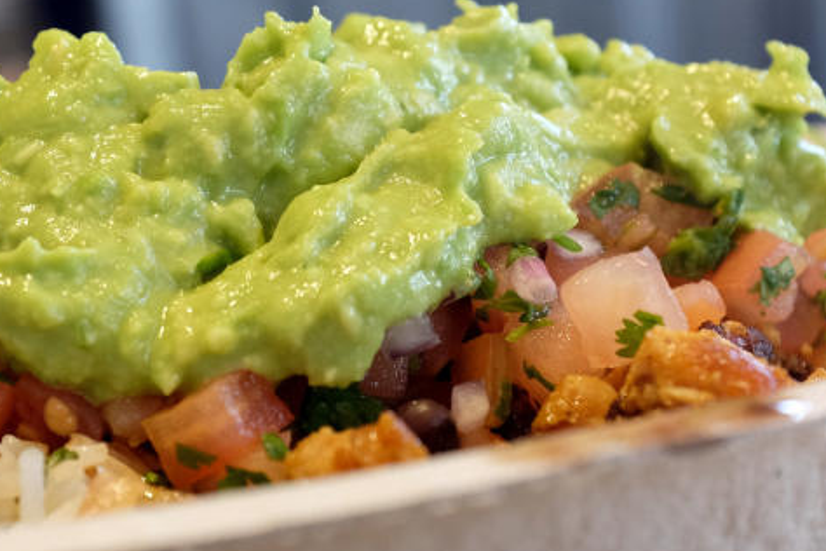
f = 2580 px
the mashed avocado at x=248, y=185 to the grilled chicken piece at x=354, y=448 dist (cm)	3
